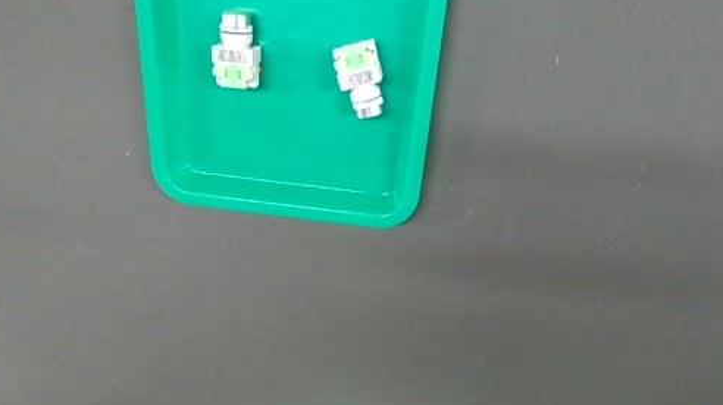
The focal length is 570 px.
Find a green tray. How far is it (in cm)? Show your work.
Location: (285, 148)
Opposite edges: (143, 74), (437, 74)
Apparent size = 437 − 143 = 294 px
True size ≈ 26.7 cm
Distance = focal length × true size / apparent size = 570 × 26.7 / 294 = 51.8 cm
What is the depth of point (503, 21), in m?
0.491
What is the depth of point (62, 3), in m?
0.528
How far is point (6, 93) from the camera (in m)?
0.576
